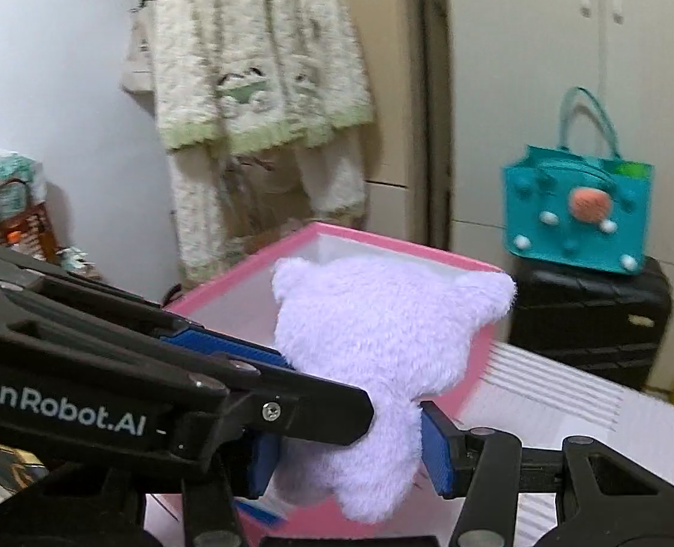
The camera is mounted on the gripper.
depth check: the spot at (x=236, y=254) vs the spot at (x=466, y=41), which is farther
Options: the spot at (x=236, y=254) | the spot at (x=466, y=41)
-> the spot at (x=236, y=254)
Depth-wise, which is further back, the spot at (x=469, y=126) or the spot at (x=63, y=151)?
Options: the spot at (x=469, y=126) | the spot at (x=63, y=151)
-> the spot at (x=63, y=151)
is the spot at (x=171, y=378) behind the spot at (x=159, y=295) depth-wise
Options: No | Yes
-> No
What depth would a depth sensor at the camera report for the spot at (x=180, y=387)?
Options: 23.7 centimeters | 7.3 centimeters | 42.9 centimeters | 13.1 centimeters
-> 7.3 centimeters
